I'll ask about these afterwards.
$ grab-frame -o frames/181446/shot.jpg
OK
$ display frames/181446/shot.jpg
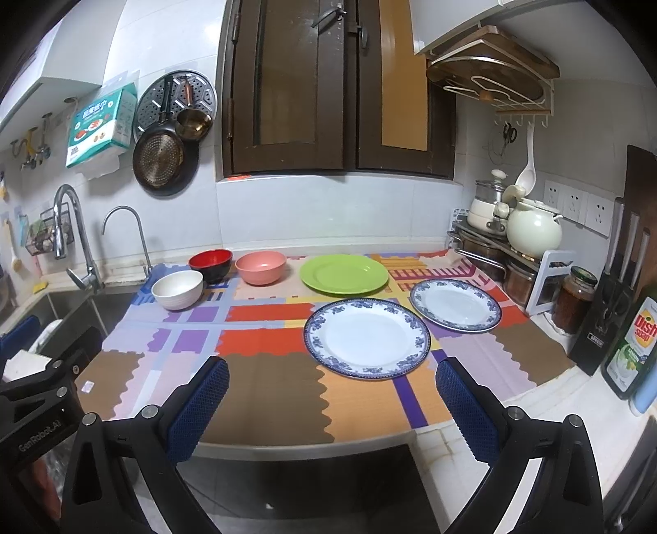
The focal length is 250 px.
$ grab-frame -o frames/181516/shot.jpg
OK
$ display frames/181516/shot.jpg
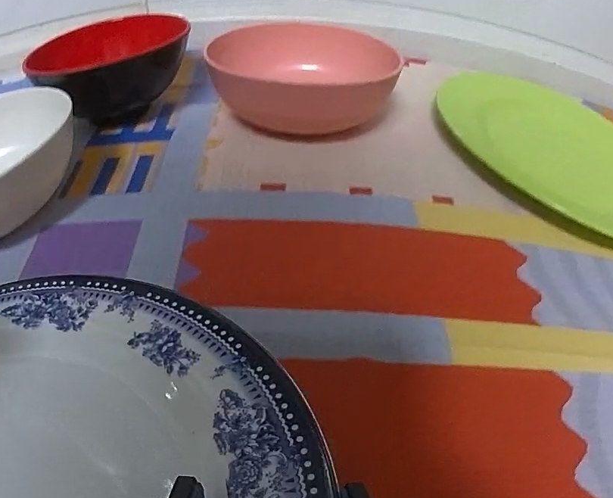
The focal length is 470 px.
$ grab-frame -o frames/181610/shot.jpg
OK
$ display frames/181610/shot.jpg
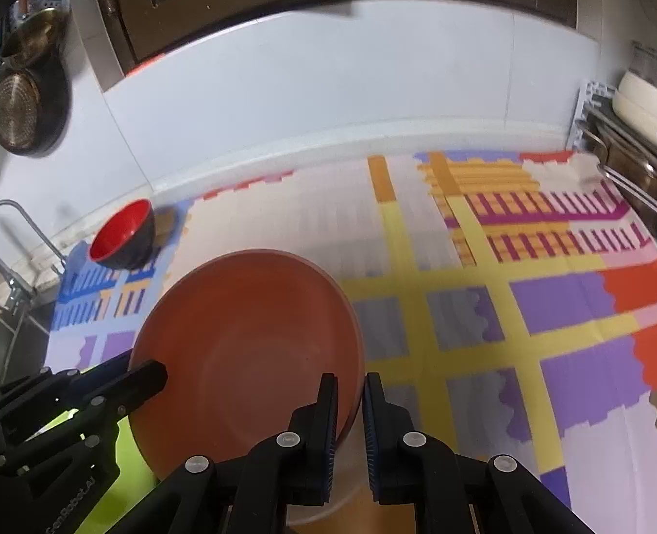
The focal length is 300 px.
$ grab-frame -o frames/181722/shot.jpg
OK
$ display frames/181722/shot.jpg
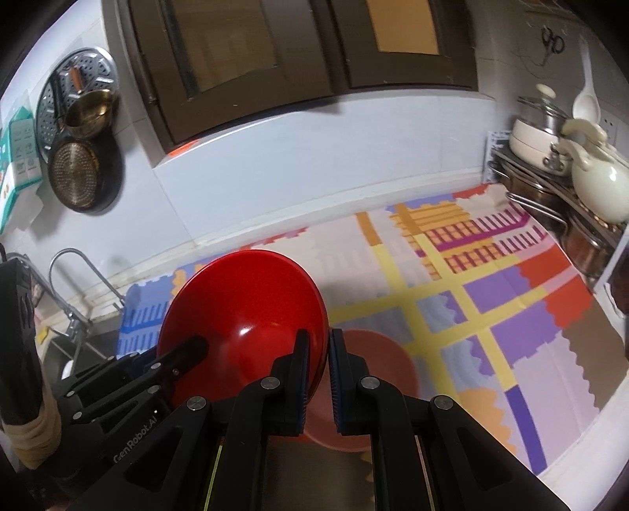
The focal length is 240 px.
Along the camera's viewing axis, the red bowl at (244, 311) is 6.6 inches out.
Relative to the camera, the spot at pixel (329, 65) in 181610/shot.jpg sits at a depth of 12.6 inches.
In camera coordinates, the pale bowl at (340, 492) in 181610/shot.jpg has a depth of 6.5 inches.
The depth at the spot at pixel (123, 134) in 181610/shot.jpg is 13.7 inches.
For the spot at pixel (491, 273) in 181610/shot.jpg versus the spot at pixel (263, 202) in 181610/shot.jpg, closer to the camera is the spot at pixel (491, 273) in 181610/shot.jpg.
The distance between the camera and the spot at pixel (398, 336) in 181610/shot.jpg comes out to 9.3 inches.
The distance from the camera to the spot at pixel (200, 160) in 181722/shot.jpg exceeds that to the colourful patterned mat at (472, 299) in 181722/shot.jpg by 2.3 inches.
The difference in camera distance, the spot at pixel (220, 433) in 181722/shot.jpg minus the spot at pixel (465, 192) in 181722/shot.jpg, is -16.4 inches.
